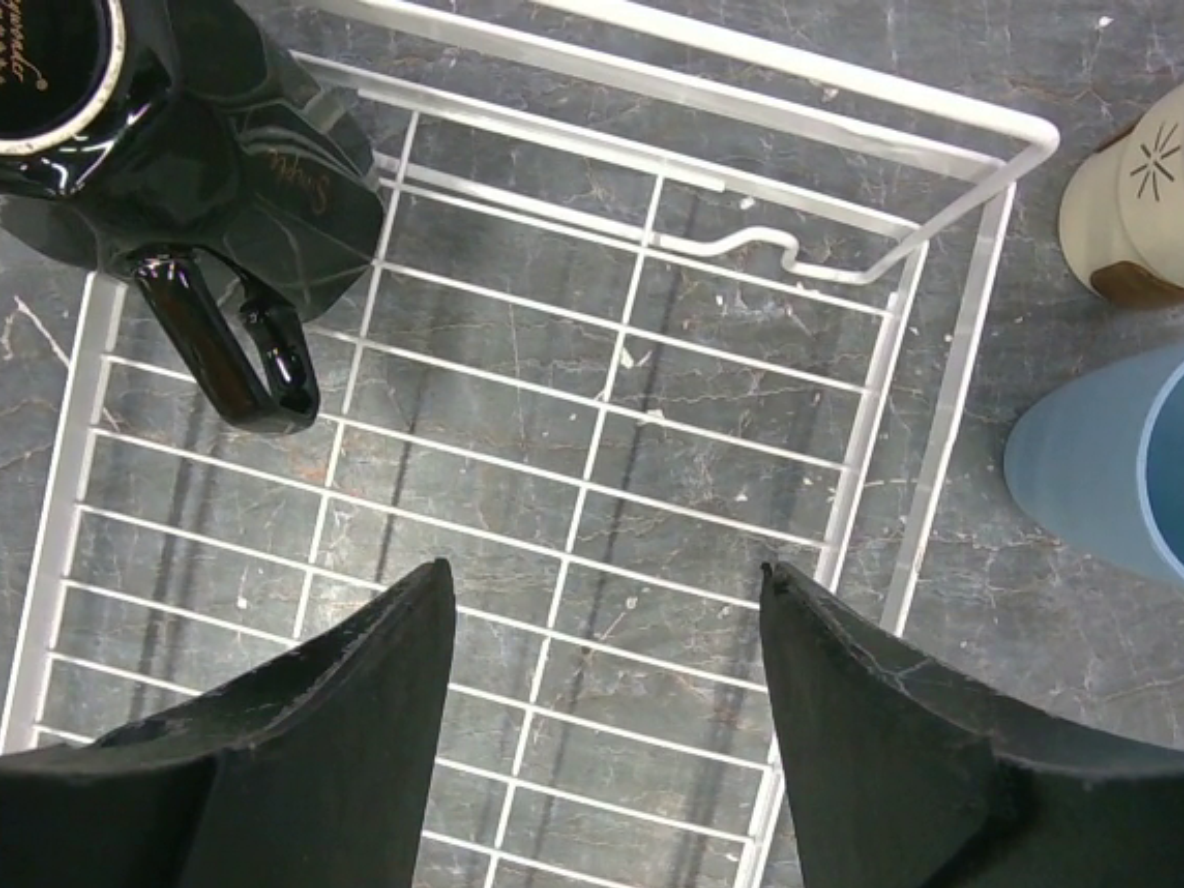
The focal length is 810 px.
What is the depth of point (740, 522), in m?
0.32
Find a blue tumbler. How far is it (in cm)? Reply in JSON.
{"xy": [1174, 435], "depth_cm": 29.0}
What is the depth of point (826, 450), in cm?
31.5
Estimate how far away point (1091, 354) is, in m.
0.31
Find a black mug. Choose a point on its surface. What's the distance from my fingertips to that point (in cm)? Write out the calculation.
Where the fingertips would meet: at (604, 591), depth ≈ 14.9 cm
Black mug: at (139, 135), depth ≈ 16.0 cm
Forward = object depth - fingertip depth = 16.0 - 14.9 = 1.1 cm
Right of the fingertips ≈ -9.3 cm
Down from the fingertips ≈ -9.0 cm
Distance = √(forward² + right² + down²) = √(1.1² + (-9.3)² + (-9.0)²) = 13.0 cm
